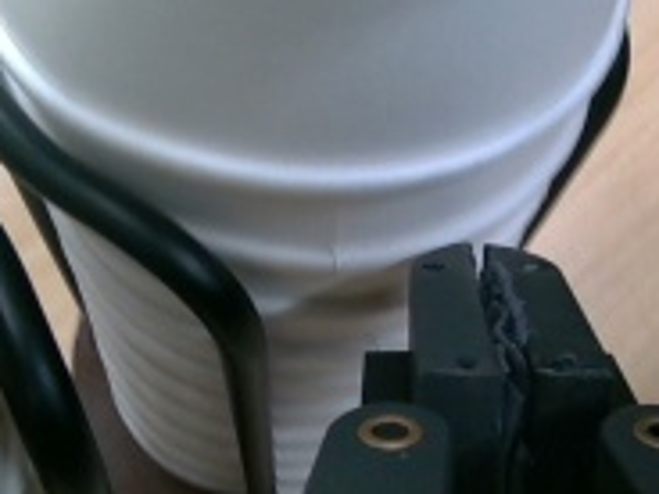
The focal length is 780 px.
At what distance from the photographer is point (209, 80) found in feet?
0.270

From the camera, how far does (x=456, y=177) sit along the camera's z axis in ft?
0.309

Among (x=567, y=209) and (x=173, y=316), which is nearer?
(x=173, y=316)

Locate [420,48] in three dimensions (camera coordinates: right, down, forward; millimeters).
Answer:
(9, -20, 80)

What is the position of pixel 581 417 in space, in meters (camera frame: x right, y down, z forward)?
(0.025, 0.017, 0.074)

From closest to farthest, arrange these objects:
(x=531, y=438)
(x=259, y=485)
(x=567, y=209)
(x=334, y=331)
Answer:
(x=531, y=438) < (x=334, y=331) < (x=259, y=485) < (x=567, y=209)

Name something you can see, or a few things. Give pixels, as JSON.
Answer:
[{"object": "black wire holder", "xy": [127, 220]}]

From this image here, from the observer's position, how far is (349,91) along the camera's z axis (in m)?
0.082

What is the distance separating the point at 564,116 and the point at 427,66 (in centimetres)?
2.8

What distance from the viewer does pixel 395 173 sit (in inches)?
3.58

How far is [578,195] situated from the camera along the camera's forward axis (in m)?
0.270

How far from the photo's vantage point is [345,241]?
0.316ft

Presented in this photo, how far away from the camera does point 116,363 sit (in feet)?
0.509

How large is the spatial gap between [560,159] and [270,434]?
69 millimetres

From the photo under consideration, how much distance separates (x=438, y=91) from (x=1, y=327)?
0.053m

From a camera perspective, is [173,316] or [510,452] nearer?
[510,452]

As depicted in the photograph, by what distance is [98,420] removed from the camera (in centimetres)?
20.0
